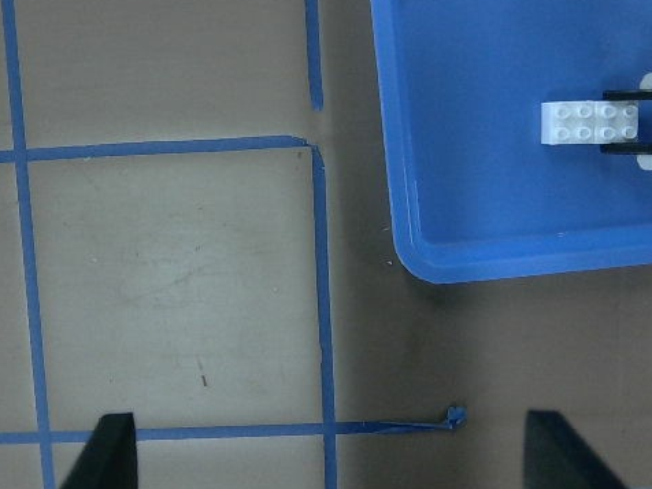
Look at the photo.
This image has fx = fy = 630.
Find the distance between the blocks and the camera.
=> Approximately 18.8 in.
width of one of the blocks?
=> Approximately 1.3 in.
From the image, estimate how long one of the blocks really is.
=> Approximately 2.7 in.
